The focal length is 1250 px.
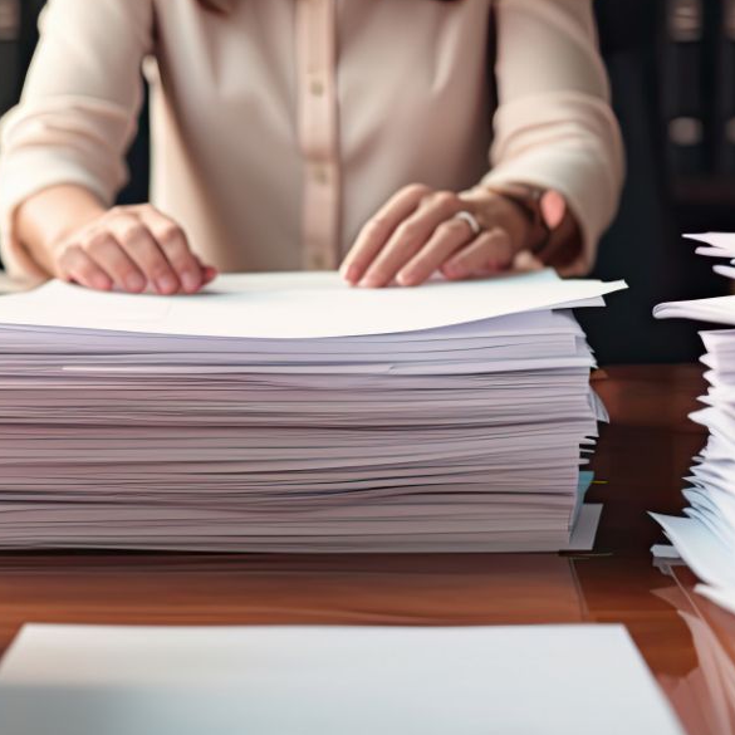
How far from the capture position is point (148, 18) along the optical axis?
1482 mm

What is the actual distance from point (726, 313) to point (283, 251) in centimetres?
118

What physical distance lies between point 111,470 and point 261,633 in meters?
0.12

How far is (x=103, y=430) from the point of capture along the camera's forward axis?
451mm

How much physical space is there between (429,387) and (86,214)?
70cm

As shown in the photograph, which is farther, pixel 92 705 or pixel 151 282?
pixel 151 282

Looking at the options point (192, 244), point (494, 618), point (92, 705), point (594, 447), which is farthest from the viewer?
point (192, 244)

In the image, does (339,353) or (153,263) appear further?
(153,263)

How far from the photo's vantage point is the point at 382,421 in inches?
17.9

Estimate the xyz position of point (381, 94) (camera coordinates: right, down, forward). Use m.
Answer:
(0.02, -0.33, 1.50)

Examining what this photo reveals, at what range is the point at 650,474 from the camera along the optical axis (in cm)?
57

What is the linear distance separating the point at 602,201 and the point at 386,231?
0.59 metres

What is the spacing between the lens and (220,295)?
0.63 metres

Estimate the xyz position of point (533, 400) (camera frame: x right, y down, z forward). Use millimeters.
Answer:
(60, 12, 454)

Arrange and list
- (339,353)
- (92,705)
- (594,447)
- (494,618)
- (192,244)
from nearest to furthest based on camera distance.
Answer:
(92,705) → (494,618) → (339,353) → (594,447) → (192,244)

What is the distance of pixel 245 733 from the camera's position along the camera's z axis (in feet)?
0.96

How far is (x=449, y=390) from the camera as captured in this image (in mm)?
454

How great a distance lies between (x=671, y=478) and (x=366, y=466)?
0.17m

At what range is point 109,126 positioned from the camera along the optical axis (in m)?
1.37

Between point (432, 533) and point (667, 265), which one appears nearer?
point (432, 533)

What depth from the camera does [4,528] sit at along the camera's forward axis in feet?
1.50

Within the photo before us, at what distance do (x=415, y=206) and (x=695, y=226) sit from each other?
209 centimetres

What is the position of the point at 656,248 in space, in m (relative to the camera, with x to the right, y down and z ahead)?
(0.37, -0.15, 1.62)
